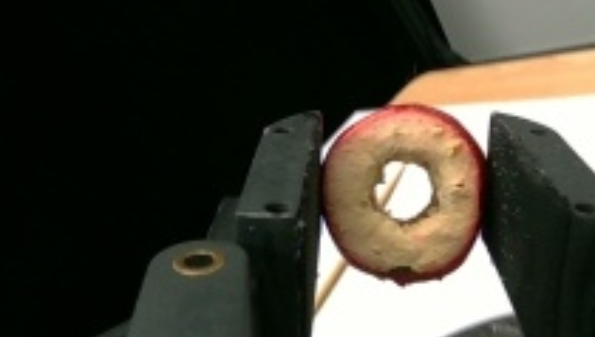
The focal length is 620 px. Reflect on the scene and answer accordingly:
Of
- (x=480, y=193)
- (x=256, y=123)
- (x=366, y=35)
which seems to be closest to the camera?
(x=480, y=193)

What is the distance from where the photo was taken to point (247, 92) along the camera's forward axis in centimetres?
157.1

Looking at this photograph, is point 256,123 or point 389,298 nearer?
point 389,298

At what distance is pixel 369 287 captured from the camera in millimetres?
419

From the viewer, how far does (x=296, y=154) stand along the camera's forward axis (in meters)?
0.093

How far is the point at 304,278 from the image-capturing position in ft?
0.258

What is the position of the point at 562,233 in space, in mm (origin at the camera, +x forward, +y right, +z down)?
(74, 33, 8)

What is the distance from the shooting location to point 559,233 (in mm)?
75

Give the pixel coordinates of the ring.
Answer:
(403,193)

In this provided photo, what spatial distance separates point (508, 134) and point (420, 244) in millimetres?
23

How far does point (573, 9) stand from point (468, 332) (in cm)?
159.6

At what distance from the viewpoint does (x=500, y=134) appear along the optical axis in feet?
0.329

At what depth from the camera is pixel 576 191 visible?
7.5 centimetres

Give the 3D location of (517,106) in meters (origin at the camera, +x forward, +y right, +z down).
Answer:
(0.501, 0.185, -0.052)

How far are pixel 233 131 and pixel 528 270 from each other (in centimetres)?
148.2

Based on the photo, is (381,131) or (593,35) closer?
(381,131)

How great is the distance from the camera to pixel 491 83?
0.581 metres

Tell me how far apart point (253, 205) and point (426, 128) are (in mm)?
38
